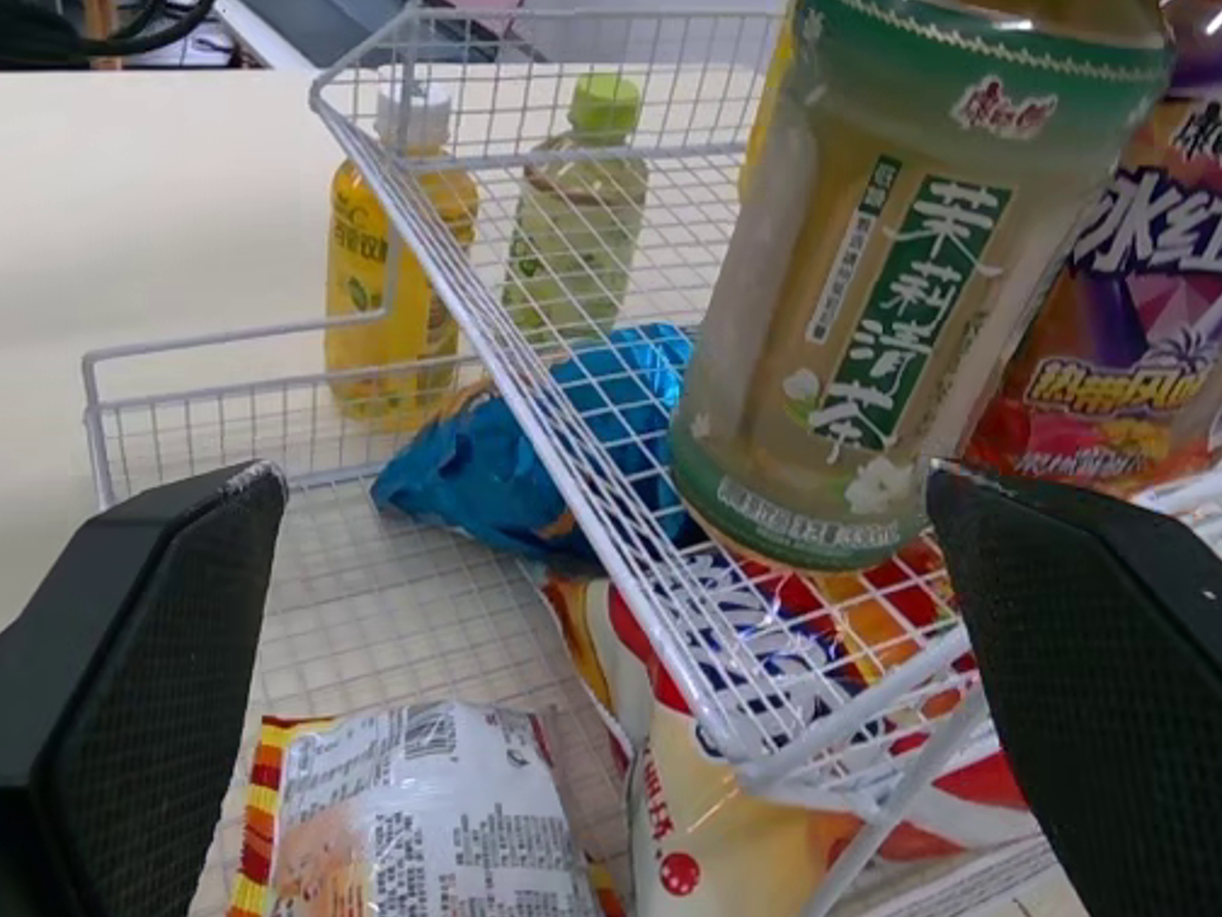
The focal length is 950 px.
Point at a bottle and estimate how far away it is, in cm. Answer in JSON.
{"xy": [978, 71], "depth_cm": 13.2}
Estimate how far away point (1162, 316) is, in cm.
18.5
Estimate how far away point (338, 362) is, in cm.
41.9
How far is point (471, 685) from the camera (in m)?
0.332
